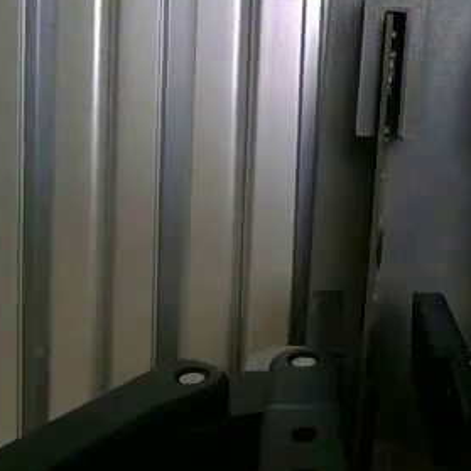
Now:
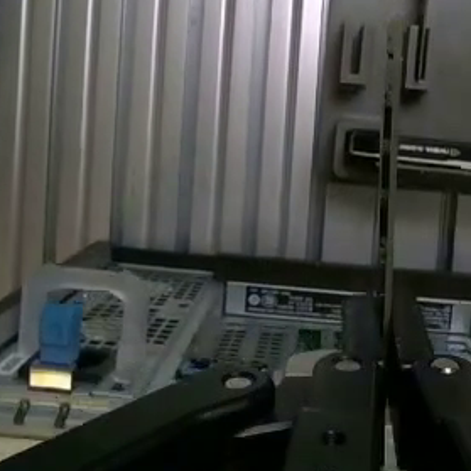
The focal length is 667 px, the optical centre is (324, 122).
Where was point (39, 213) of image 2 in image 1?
out of view
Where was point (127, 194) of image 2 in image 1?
out of view
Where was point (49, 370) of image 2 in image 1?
out of view
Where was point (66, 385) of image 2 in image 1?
out of view
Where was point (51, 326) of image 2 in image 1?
out of view
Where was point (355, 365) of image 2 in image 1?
on the gripper
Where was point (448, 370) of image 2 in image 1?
on the gripper
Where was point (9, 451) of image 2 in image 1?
out of view
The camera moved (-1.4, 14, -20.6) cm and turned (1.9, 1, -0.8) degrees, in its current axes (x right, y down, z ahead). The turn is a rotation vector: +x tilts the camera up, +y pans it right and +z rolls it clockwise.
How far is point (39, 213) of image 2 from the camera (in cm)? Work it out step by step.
In image 1: out of view, so can't triangulate
Depth by eye ≈ 39.6 cm
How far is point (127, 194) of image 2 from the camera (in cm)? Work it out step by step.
In image 1: out of view, so can't triangulate
Depth by eye ≈ 39.7 cm
